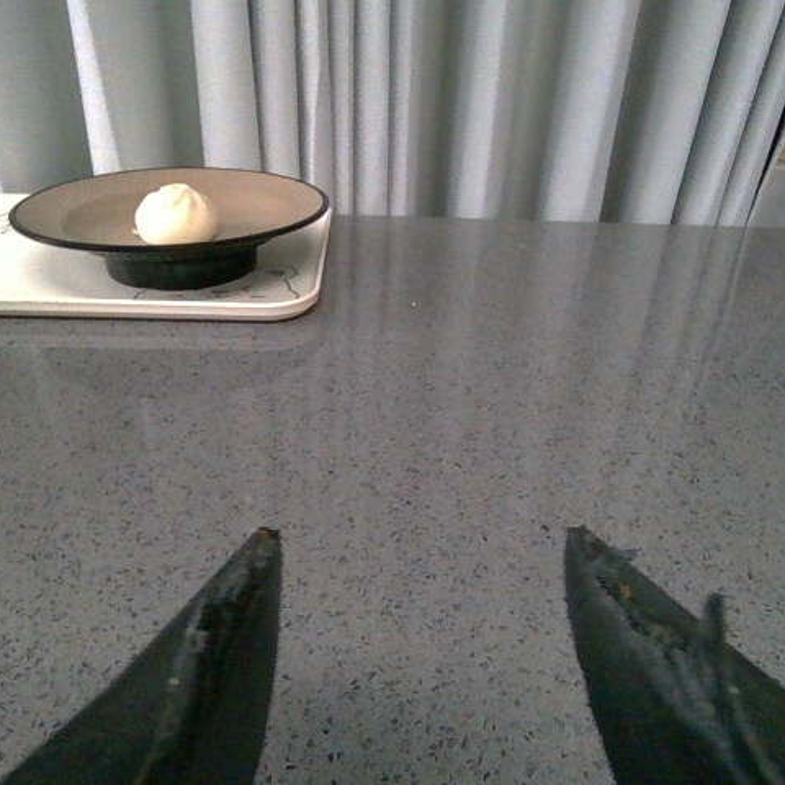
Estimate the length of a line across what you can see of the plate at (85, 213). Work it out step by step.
True size ≈ 18.4 cm
Opposite edges: (15, 229), (295, 229)
Size in the image = 295 - 15 = 280 px
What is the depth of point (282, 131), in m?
0.626
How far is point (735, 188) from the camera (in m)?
0.643
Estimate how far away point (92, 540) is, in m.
0.247
